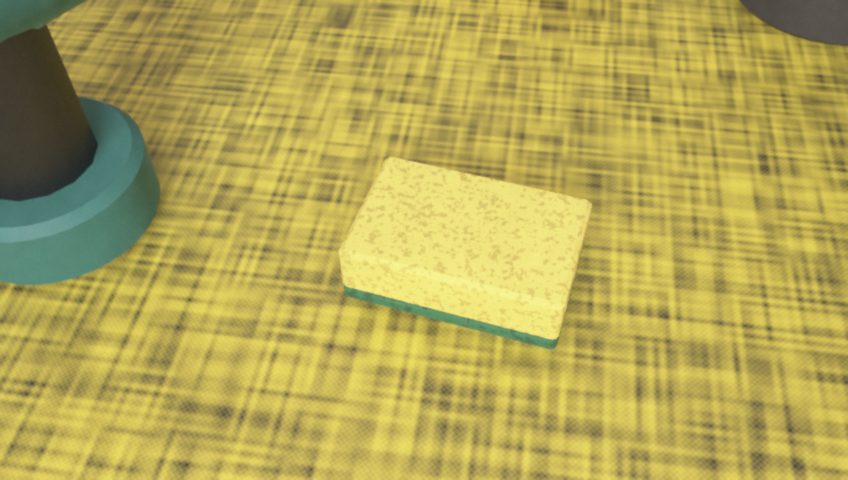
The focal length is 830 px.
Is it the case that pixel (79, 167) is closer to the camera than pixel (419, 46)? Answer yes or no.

yes

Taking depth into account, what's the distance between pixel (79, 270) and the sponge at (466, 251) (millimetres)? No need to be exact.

160 mm

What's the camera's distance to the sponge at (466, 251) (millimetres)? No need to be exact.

314 mm

